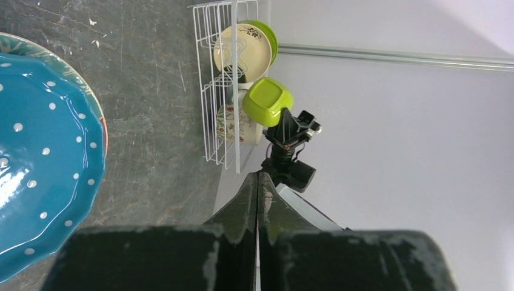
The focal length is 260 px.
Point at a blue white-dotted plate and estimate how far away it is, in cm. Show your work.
Pixel: (52, 142)
Edge pixels: (52, 68), (52, 252)
Apparent size = 252 - 68 = 184 px
Actual size ≈ 18.7 cm
Depth = focal length · actual size / apparent size = 260 · 18.7 / 184 = 26.4 cm
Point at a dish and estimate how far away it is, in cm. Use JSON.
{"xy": [254, 46], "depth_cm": 68.7}
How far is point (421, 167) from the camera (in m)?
0.810
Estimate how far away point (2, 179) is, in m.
0.232
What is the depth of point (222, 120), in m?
0.691
